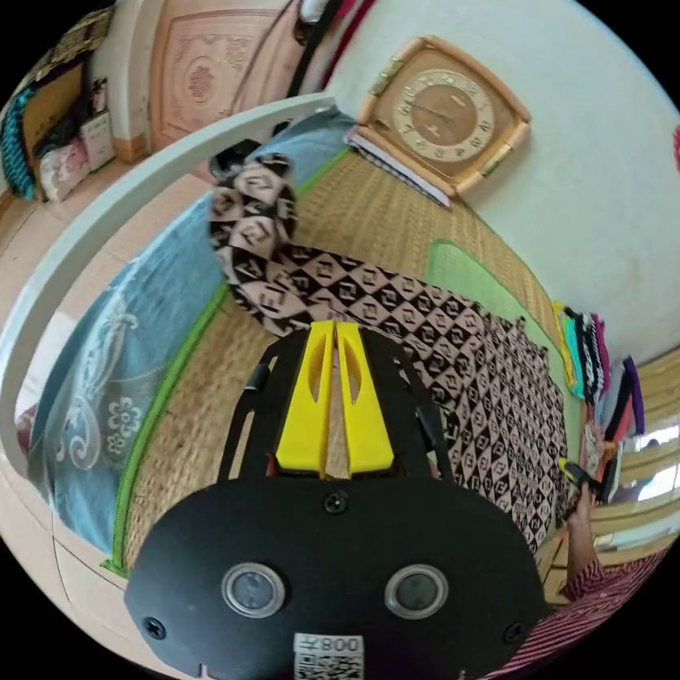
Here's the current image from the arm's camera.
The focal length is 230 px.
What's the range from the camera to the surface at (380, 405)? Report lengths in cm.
8.1
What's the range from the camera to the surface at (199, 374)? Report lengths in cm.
21.3
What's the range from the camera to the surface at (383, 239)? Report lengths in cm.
38.6
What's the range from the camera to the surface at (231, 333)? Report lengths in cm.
23.9
